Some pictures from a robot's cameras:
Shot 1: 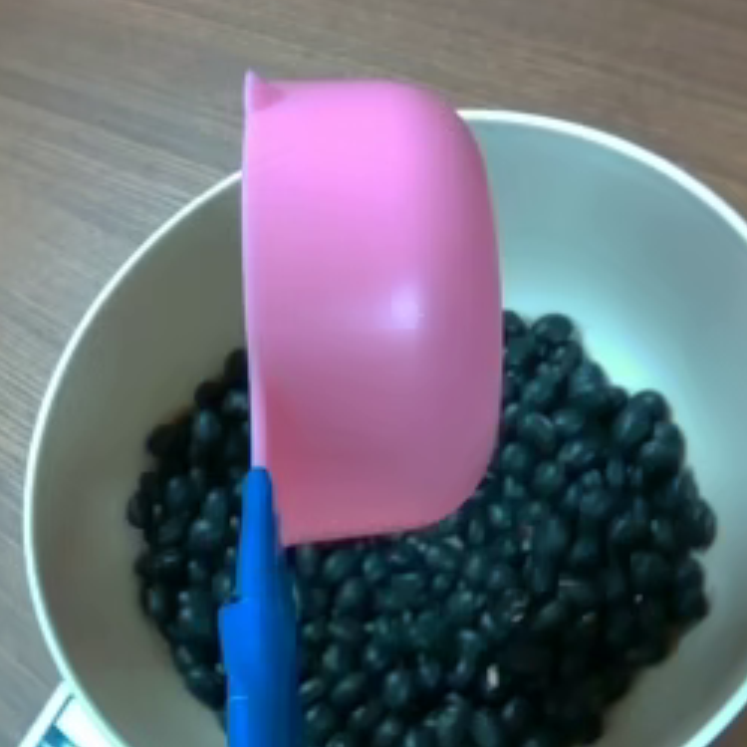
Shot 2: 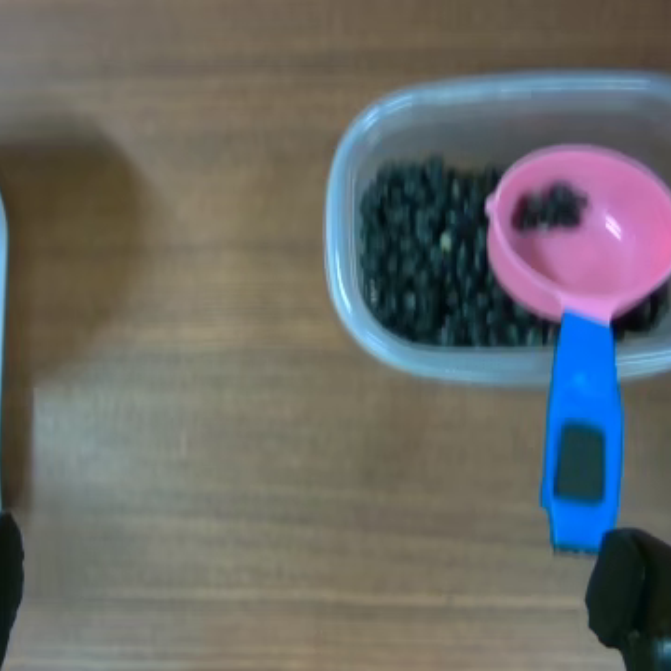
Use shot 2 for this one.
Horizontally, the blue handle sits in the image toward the right.
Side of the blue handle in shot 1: left.
